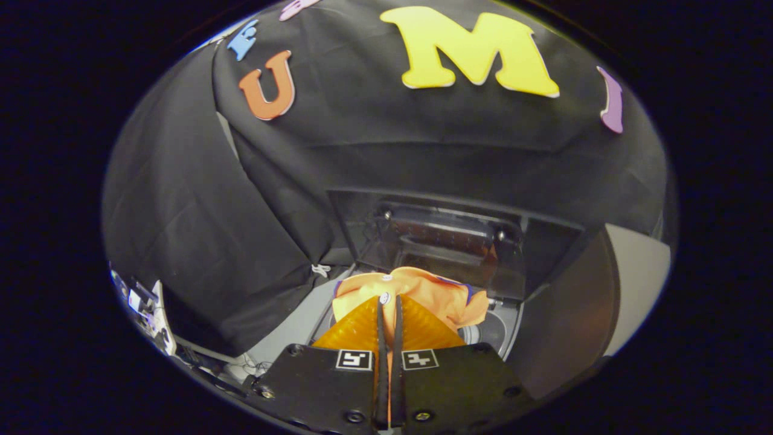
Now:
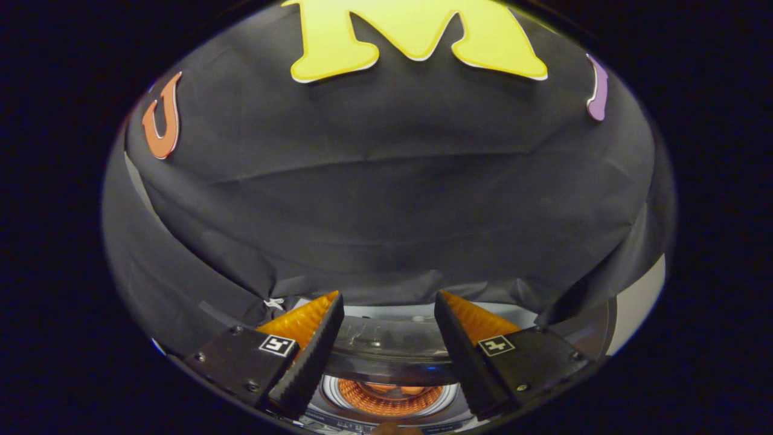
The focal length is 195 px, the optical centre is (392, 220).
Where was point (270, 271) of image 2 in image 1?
[329, 238]
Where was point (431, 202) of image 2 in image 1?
[482, 181]
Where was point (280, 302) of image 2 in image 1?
[327, 270]
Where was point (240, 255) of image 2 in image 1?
[307, 216]
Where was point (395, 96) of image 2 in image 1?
[463, 104]
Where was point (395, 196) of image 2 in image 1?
[457, 172]
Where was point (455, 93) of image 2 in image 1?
[499, 105]
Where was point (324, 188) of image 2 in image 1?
[407, 160]
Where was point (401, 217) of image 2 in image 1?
[458, 191]
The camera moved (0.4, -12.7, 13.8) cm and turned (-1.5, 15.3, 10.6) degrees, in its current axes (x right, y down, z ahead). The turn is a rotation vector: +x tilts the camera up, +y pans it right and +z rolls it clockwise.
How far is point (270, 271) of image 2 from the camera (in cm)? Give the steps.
Same point in image 1: (329, 238)
Lens distortion: too large to triangulate
Estimated depth ≈ 82.2 cm
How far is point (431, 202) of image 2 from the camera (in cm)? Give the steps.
Same point in image 1: (482, 181)
Lens distortion: too large to triangulate
Estimated depth ≈ 39.9 cm
